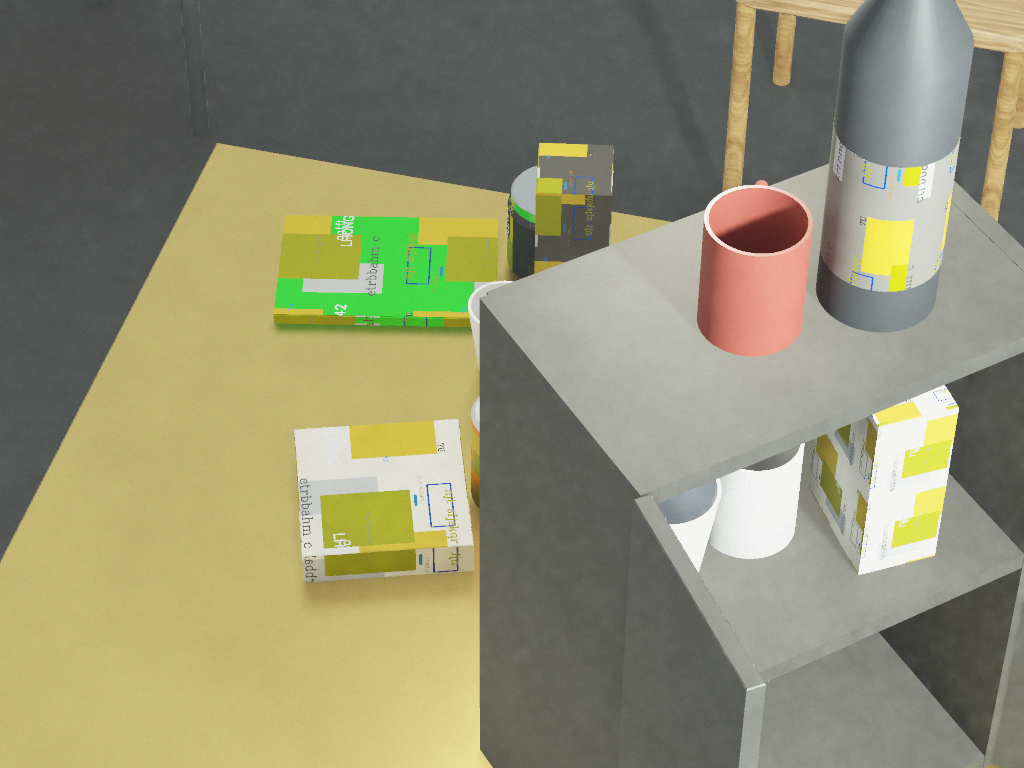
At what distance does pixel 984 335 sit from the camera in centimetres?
207.8

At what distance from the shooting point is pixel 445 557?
2.60 meters

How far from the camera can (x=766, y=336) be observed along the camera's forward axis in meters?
2.05

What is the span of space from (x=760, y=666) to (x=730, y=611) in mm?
58

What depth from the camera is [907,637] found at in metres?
2.50

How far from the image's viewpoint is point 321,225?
9.633 ft

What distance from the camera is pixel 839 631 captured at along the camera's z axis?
2.21 meters

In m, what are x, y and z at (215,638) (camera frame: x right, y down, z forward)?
(-0.263, 0.226, 2.557)

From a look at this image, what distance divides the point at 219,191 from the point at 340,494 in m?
0.49

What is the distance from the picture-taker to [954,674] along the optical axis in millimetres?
2446

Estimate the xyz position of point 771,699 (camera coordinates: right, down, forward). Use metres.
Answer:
(0.224, 0.273, 2.492)

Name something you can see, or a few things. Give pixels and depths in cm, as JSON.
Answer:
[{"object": "box", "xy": [383, 500], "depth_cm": 262.9}, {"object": "book", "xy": [383, 269], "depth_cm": 288.9}]

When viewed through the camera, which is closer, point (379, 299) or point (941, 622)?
point (941, 622)

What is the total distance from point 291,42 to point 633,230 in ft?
6.02

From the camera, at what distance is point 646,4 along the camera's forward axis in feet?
15.61

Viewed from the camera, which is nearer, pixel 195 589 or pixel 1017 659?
pixel 1017 659

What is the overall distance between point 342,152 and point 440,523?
194.3cm

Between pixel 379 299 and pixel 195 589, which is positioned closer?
pixel 195 589
